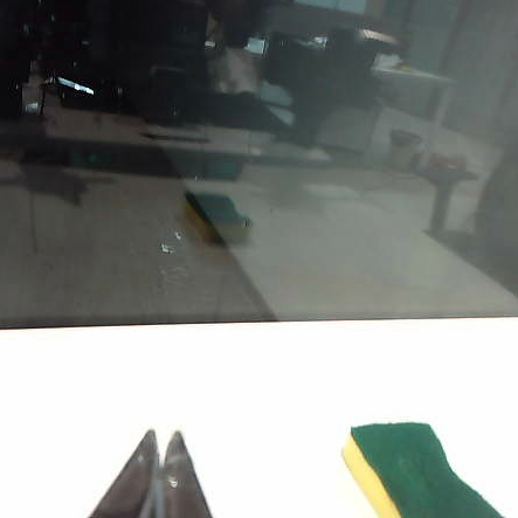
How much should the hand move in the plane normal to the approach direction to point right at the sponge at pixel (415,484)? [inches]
Right by 5.6 inches, down by 9.3 inches.
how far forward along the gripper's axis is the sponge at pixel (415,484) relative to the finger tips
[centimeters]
16.8 centimeters.
